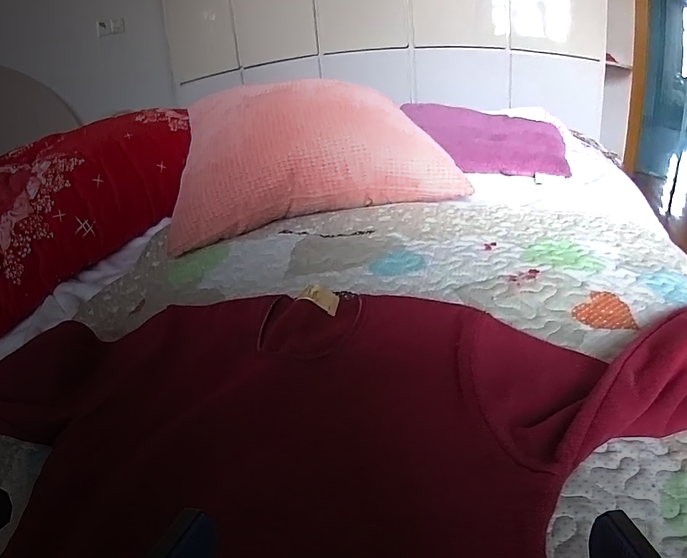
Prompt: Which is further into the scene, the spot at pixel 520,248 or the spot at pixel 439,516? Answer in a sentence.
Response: When the spot at pixel 520,248 and the spot at pixel 439,516 are compared by camera distance, the farther is the spot at pixel 520,248.

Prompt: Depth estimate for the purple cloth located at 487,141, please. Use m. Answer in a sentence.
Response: The distance from the camera to the purple cloth located at 487,141 is 0.783m.

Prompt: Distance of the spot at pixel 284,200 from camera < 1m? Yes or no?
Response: yes

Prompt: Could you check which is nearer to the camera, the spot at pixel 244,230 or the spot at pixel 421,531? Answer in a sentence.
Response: Of the spot at pixel 244,230 and the spot at pixel 421,531, the one in front from the camera's view is the spot at pixel 421,531.

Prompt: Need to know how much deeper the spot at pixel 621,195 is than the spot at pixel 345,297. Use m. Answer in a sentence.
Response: The distance from the camera to the spot at pixel 621,195 exceeds that to the spot at pixel 345,297 by 0.212m.

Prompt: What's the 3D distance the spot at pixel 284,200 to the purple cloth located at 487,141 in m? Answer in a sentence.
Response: As the crow flies, the spot at pixel 284,200 to the purple cloth located at 487,141 is 0.429m.

